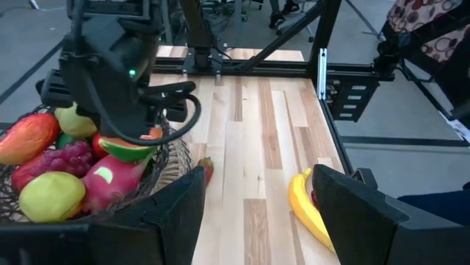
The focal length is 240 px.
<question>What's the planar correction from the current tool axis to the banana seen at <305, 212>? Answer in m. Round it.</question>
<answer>right: 0.11, then down: 0.22</answer>
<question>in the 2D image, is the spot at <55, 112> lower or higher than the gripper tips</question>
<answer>higher</answer>
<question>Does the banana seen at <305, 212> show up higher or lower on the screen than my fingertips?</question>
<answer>lower</answer>
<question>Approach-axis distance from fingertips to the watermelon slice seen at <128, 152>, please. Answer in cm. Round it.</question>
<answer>27</answer>
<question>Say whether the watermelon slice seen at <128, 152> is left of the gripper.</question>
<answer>yes</answer>
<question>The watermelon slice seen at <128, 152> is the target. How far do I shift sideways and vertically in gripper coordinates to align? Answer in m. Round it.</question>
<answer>left: 0.20, then down: 0.11</answer>
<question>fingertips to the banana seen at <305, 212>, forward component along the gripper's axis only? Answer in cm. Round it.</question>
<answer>26</answer>
